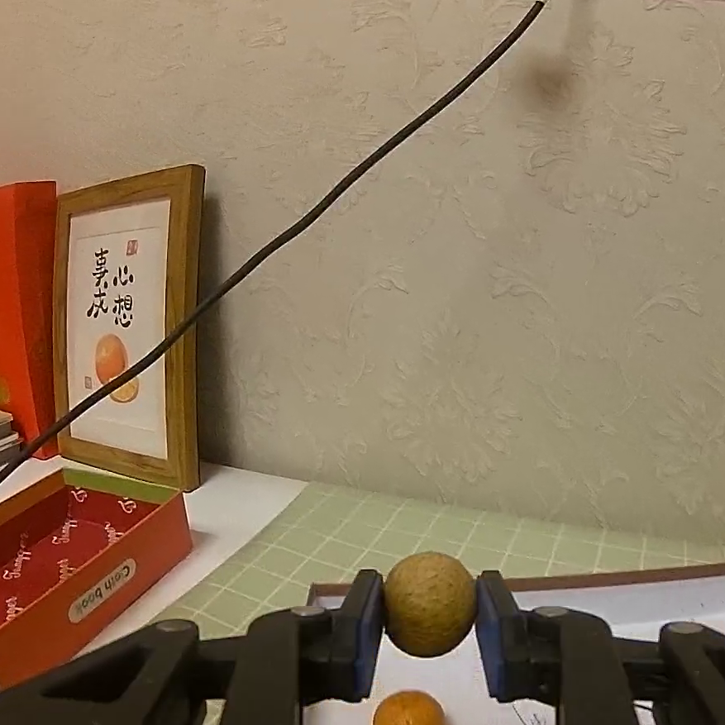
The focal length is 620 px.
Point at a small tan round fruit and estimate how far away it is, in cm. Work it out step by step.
Location: (426, 589)
Endpoints: (429, 552), (429, 656)
Apparent span = 656 - 552 = 104 px
Actual span ~ 2.5 cm
Depth = focal length * actual span / apparent span = 620 * 2.5 / 104 = 14.9 cm
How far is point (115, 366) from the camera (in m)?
0.646
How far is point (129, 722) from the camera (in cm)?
6.4
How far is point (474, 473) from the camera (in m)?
0.608
